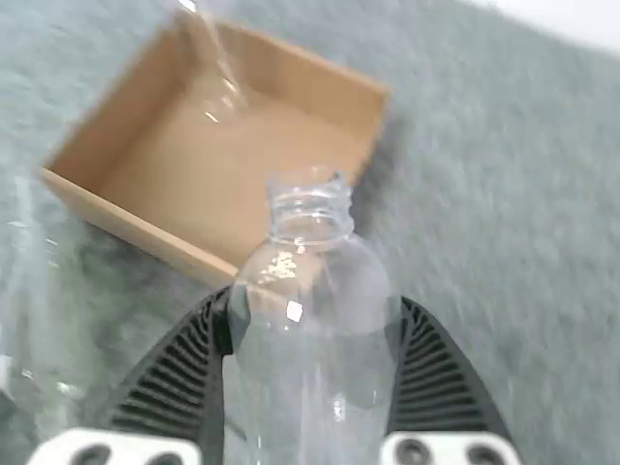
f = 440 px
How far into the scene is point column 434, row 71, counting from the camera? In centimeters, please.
36.1

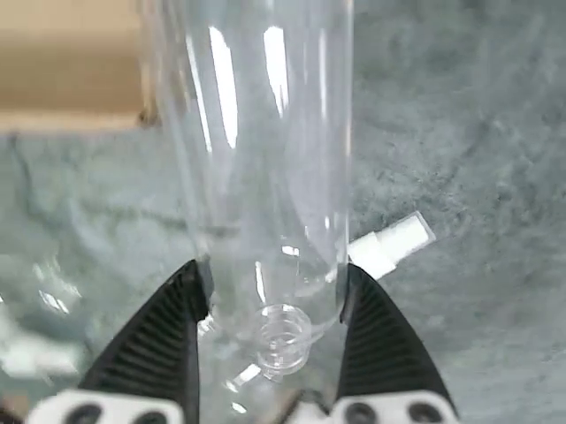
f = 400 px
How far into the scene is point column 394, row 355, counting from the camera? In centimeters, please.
9.3

